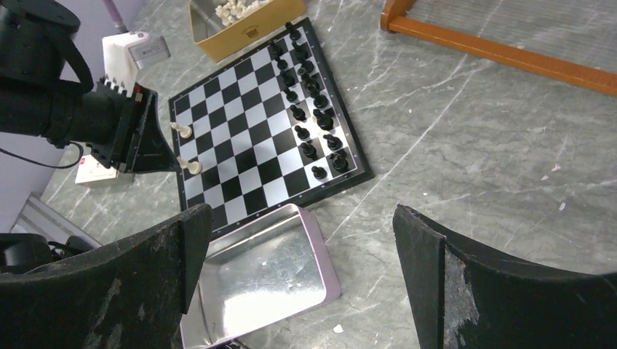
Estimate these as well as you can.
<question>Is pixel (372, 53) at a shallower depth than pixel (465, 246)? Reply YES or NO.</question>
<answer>NO.</answer>
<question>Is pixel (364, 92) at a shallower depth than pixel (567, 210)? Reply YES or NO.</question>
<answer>NO.</answer>
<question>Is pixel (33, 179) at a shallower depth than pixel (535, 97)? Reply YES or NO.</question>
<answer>NO.</answer>
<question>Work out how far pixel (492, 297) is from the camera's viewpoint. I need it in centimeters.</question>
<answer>6.6</answer>
